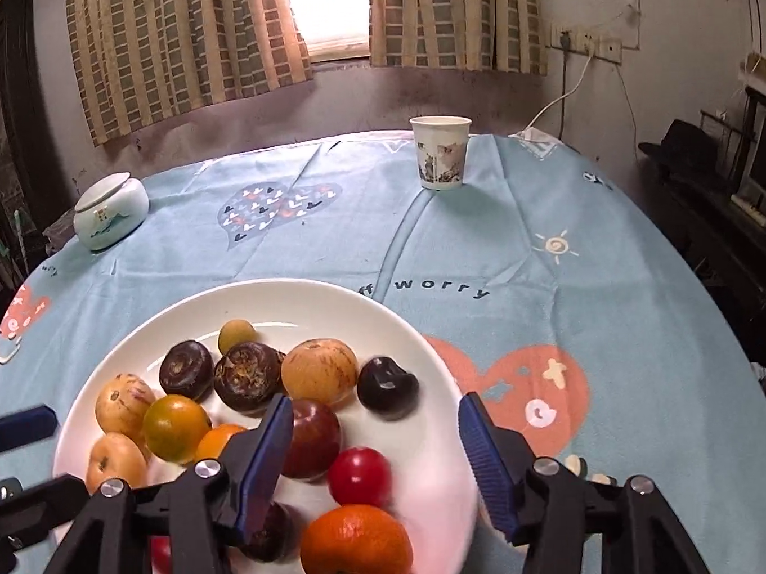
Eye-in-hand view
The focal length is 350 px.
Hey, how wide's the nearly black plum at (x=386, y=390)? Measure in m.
I'd estimate 0.034 m.

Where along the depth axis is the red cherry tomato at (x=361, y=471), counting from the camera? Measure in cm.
I'd say 13.7 cm.

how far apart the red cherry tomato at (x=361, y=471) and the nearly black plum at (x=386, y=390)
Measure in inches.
1.8 in

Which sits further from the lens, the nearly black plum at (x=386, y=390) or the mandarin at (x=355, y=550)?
The nearly black plum sits farther back.

